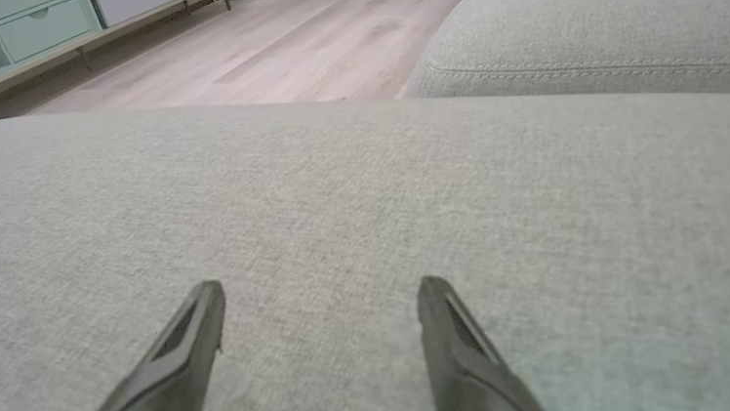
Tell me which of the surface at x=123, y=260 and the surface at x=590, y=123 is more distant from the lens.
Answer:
the surface at x=590, y=123
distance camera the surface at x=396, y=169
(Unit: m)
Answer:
0.181 m
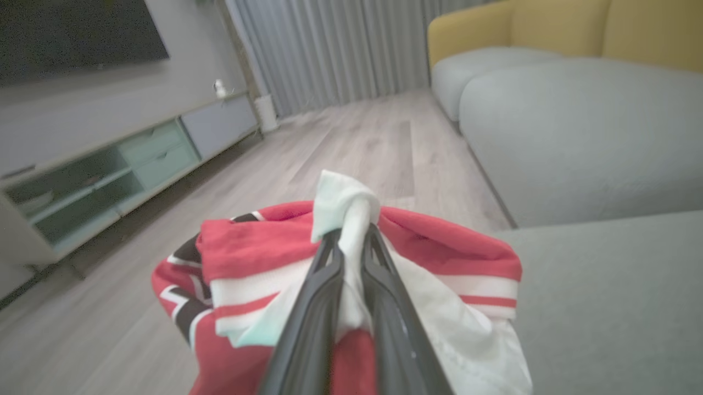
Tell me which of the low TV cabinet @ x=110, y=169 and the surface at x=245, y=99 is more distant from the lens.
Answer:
the surface at x=245, y=99
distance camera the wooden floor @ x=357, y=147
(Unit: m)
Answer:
1.846 m
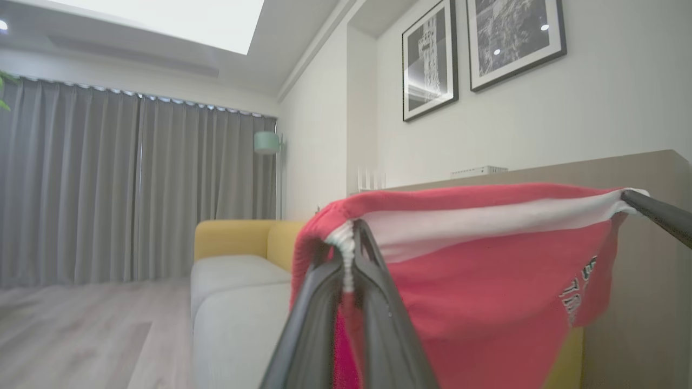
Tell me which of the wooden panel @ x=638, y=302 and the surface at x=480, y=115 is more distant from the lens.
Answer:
the surface at x=480, y=115
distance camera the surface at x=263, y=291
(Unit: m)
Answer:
1.210 m
